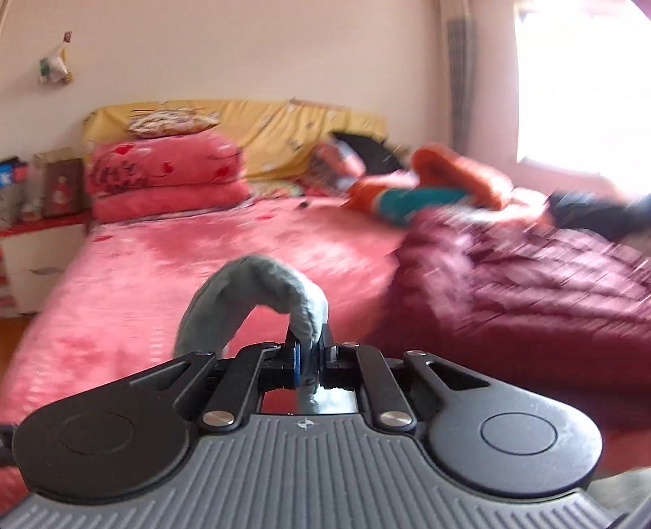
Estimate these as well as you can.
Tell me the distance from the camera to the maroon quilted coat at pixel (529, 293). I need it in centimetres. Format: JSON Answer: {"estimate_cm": 23.0}
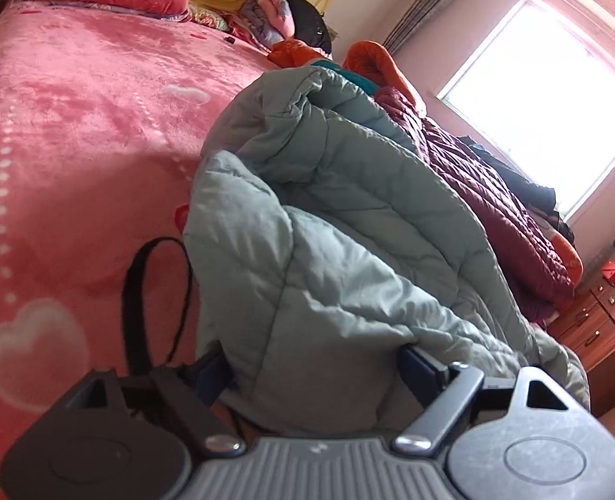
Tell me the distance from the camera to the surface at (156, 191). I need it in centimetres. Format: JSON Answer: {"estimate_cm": 23.0}
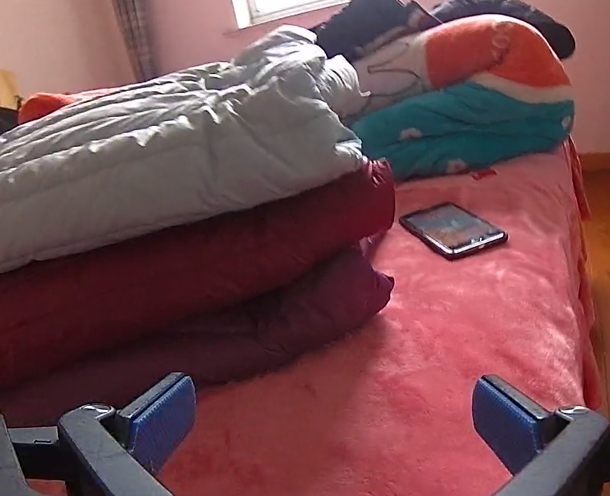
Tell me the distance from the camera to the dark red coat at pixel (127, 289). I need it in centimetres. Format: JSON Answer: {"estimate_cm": 31.1}
